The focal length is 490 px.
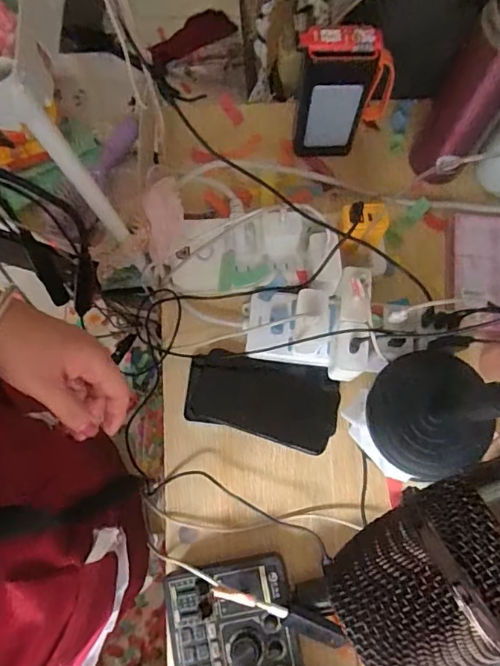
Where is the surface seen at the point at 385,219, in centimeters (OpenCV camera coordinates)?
(13.6, -11.3, 49.5)

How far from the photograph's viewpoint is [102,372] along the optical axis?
346 millimetres

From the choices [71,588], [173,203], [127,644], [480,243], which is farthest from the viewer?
[127,644]

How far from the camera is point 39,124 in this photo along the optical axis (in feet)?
1.09

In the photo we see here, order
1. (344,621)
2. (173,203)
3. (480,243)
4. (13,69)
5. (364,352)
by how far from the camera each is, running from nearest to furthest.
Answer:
(344,621), (13,69), (364,352), (173,203), (480,243)

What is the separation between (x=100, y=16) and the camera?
0.60 metres

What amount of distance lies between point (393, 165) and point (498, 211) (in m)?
0.17

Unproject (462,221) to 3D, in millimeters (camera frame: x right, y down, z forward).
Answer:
(245, -128, 566)

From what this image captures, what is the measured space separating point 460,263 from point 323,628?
15.97 inches

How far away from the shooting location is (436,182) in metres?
0.60

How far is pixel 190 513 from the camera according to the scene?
0.50 metres

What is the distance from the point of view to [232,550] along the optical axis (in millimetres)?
499

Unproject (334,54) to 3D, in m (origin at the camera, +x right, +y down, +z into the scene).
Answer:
(0.079, -0.257, 0.466)

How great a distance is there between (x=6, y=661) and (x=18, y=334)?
8.32 inches

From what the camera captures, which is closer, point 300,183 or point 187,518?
point 187,518

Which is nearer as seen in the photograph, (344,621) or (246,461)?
(344,621)

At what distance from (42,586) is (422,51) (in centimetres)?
64.5

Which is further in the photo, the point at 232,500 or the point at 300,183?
the point at 300,183

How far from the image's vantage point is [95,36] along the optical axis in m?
0.63

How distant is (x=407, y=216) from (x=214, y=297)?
0.25m

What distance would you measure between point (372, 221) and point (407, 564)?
1.349 ft

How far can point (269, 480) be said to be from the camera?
0.51 m

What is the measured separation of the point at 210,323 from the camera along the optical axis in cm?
55.4
